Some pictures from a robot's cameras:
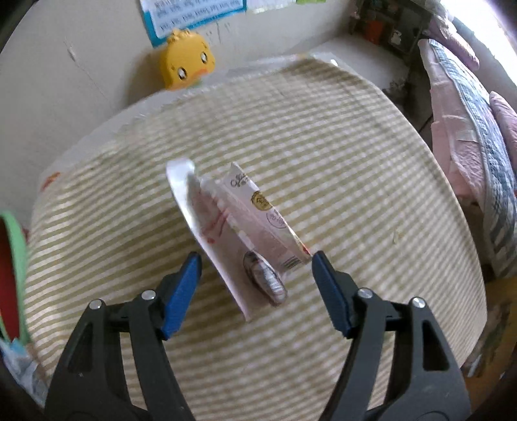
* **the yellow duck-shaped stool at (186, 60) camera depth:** 40.1 cm
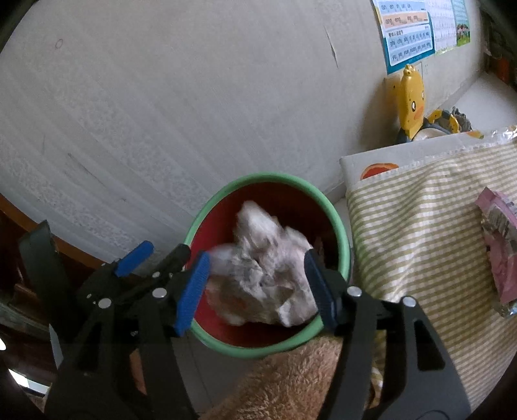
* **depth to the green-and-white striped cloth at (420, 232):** 16.2 cm
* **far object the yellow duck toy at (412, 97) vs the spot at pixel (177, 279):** the yellow duck toy at (412, 97)
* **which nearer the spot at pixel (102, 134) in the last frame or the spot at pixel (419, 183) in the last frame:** the spot at pixel (419, 183) in the last frame
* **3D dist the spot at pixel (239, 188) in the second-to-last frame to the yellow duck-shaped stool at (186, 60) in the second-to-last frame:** 49.0 cm
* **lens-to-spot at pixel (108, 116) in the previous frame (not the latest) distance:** 38.2 cm
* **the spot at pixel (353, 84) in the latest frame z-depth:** 40.2 cm
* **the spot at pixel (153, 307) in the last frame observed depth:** 6.1 cm
